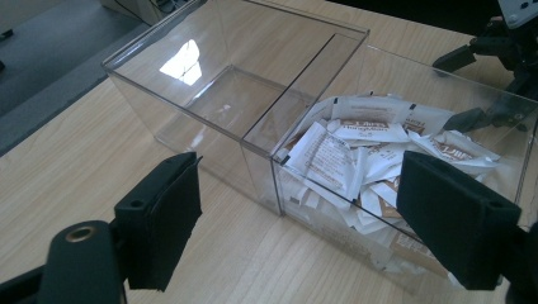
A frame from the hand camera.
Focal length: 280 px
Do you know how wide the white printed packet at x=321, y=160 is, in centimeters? Something like 4 cm.
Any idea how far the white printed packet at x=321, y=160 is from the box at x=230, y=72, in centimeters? It comes to 23 cm.
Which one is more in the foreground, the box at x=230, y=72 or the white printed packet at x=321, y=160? The white printed packet, it seems.
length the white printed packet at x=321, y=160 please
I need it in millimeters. 60 mm.
